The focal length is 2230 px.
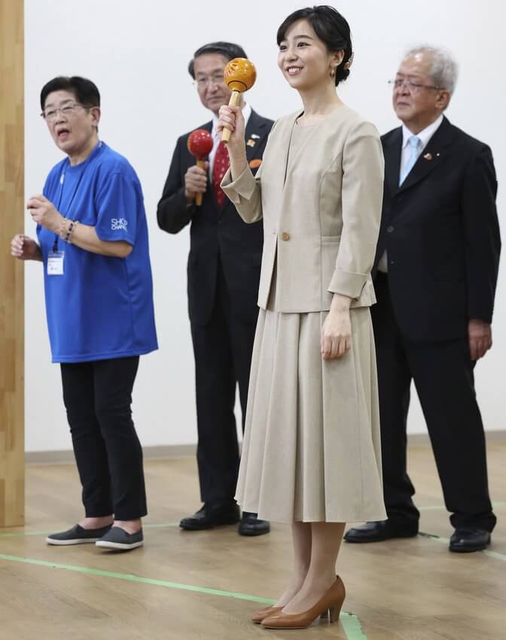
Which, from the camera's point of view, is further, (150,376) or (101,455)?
(150,376)

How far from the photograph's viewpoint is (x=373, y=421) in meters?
5.66

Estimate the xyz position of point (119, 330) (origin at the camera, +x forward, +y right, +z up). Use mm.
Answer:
(7453, -448, -34)

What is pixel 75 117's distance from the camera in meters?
7.50

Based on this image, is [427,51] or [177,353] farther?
[177,353]

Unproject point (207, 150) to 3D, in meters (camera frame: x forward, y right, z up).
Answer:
(8.07, -0.17, 0.61)

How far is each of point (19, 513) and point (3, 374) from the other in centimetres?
52

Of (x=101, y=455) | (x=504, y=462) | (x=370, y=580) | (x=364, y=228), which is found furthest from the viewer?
(x=504, y=462)

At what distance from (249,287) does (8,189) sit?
3.34ft

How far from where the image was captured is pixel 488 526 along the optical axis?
7.68 m

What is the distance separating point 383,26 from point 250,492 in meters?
7.71

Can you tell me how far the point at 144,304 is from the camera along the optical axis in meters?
7.59

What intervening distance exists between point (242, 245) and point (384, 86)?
5152 mm

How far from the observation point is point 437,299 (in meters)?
7.62

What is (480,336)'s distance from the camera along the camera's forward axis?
7574mm

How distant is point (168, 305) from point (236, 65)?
6608mm

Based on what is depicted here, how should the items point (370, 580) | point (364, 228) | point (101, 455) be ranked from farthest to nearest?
point (101, 455) → point (370, 580) → point (364, 228)

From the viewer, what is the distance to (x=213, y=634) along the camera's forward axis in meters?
5.47

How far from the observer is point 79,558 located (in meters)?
7.23

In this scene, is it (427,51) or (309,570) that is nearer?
(309,570)

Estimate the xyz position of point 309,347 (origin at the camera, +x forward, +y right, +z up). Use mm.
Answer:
(5484, 140, -68)

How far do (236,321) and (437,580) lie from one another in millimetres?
1791

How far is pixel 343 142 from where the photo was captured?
215 inches
